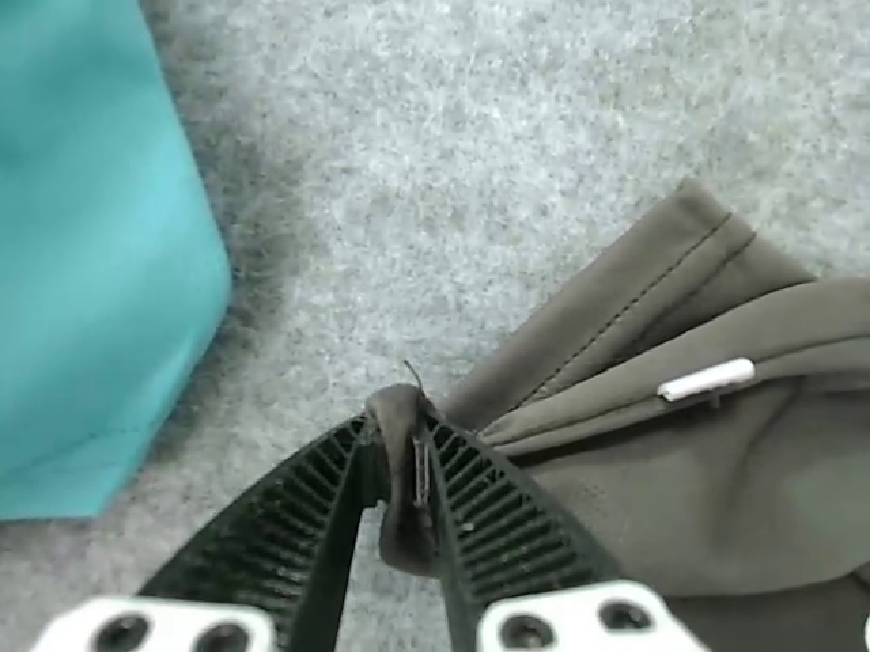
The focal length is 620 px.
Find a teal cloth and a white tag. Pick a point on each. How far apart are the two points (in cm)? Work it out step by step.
Teal cloth: at (116, 270), depth: about 10.0 cm
White tag: at (738, 370), depth: about 12.4 cm
Gap in the image plane: about 11.4 cm
Depth gap = 12.4 - 10.0 = 2.4 cm
Straight-line distance = sqrt(gap in the image plane^2 + depth gap^2) = sqrt(11.4^2 + 2.4^2) = 11.6 cm
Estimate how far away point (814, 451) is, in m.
0.130
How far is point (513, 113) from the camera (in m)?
0.143
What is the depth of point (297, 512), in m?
0.095
